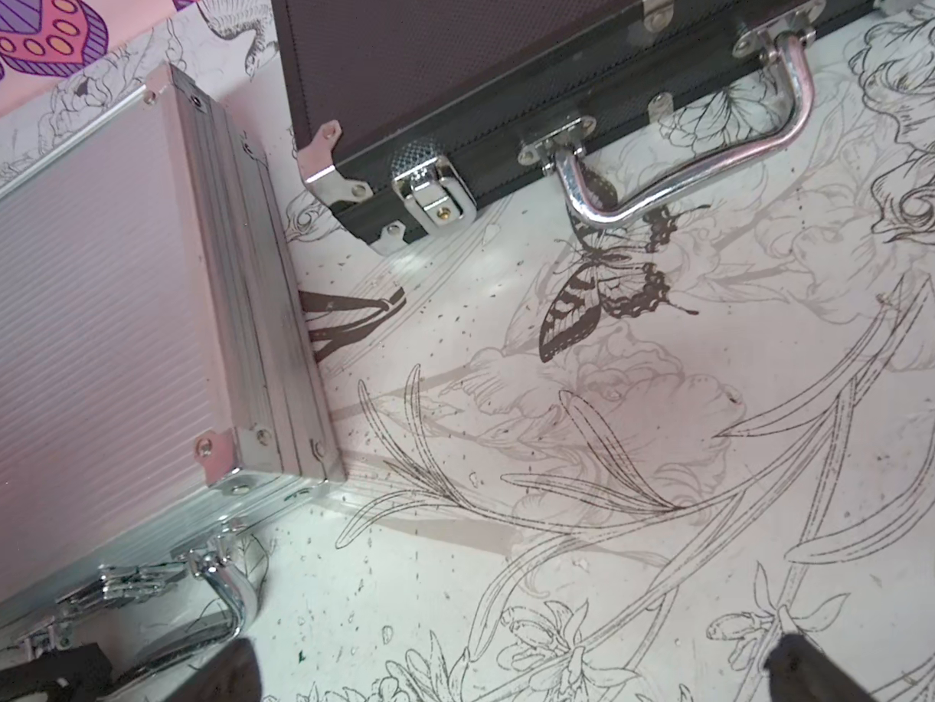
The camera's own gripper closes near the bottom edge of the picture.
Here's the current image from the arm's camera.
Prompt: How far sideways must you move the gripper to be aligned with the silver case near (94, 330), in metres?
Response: left by 0.198 m

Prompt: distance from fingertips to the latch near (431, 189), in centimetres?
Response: 18.0 cm

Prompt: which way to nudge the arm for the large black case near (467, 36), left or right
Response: left

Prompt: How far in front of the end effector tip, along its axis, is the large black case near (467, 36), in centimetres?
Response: 17.9 cm

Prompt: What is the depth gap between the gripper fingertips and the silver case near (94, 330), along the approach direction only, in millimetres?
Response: 161 mm

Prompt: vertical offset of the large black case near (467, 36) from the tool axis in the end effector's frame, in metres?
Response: up by 0.109 m

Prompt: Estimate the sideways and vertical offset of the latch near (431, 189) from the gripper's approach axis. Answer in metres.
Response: left by 0.037 m / up by 0.056 m

